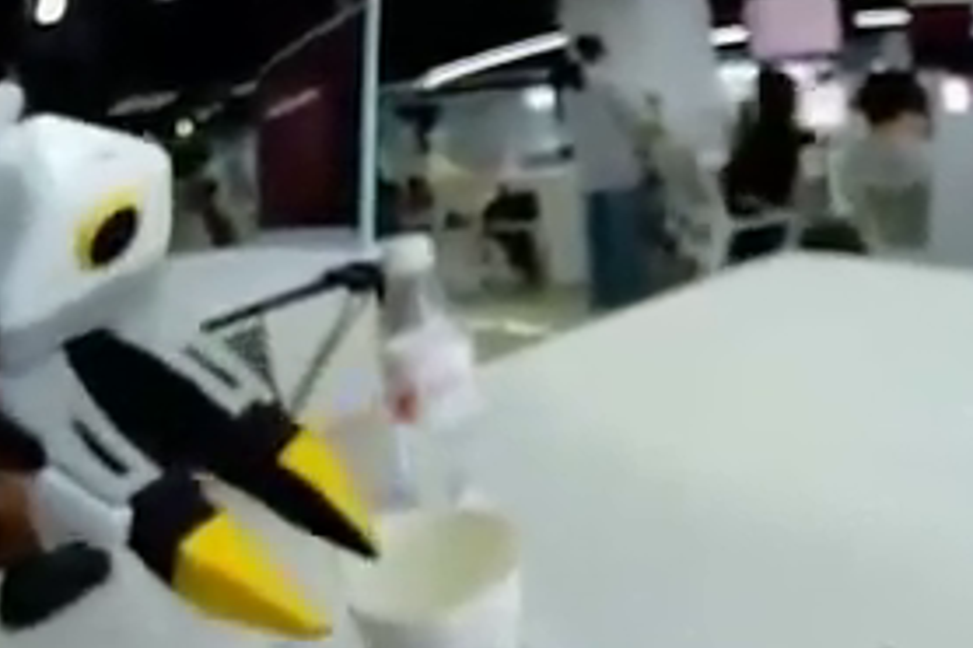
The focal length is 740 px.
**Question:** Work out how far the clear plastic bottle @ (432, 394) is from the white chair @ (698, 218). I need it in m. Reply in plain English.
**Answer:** The Euclidean distance from the clear plastic bottle @ (432, 394) to the white chair @ (698, 218) measures 2.789 metres.

